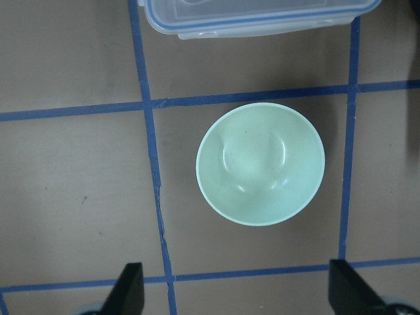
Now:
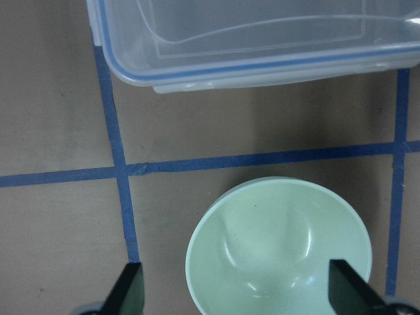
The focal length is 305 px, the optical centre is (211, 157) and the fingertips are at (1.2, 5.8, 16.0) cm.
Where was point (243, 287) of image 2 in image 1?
[235, 189]
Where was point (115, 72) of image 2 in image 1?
[152, 23]
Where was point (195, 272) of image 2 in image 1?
[202, 172]
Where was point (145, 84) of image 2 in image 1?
[172, 33]
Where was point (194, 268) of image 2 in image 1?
[202, 170]
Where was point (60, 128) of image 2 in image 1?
[103, 71]
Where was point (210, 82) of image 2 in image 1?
[215, 31]
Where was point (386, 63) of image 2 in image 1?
[332, 20]
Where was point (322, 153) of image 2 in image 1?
[295, 92]
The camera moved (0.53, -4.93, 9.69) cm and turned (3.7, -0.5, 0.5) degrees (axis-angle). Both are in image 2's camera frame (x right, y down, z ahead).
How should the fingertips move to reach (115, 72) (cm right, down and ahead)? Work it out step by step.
Same point in image 1: (152, 23)
Lens distortion: small
Without the rotation = (152, 23) rotated by (-3.7, 0.5, -0.5) degrees = (155, 47)
Disparity in x = 155 − 115 = 40 px
Pixels from centre = 155 − 211 = -56 px
Depth = (focal length × move right − pixels from centre × move ahead) ÷ disparity = (305 × 0.53 − (-56) × 9.69) ÷ 40 = (161.65 − (-542.64)) ÷ 40 = 704.29 ÷ 40 = 17.6 cm
Right of the camera = (x − centre x) × depth ÷ focal length = (115 − 211) × 17.6 ÷ 305 = -5.5 cm
Down from the camera = (y − centre y) × depth ÷ focal length = (72 − 157) × 17.6 ÷ 305 = -4.9 cm
From the fingertips = (right, down, depth) − fingertips = (-5.5, -4.9, 17.6) − (1.2, 5.8, 16.0) = (-6.7, -10.7, 1.6) cm
Between the fingers? no
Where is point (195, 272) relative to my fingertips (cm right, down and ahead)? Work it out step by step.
Same point in image 1: (202, 172)
Lens distortion: small
Without the rotation = (202, 172) rotated by (-3.7, 0.5, -0.5) degrees = (205, 192)
Disparity in y = 192 − 272 = -80 px
Pixels from centre = 192 − 157 = 35 px
Depth = (focal length × move down − pixels from centre × move ahead) ÷ disparity = (305 × (-4.93) − 35 × 9.69) ÷ (-80) = (-1503.65 − 339.15) ÷ (-80) = -1842.8 ÷ (-80) = 23.0 cm
Right of the camera = (x − centre x) × depth ÷ focal length = (195 − 211) × 23.0 ÷ 305 = -1.2 cm
Down from the camera = (y − centre y) × depth ÷ focal length = (272 − 157) × 23.0 ÷ 305 = 8.7 cm
From the fingertips = (right, down, depth) − fingertips = (-1.2, 8.7, 23.0) − (1.2, 5.8, 16.0) = (-2.4, 2.9, 7.0) cm
Between the fingers? no
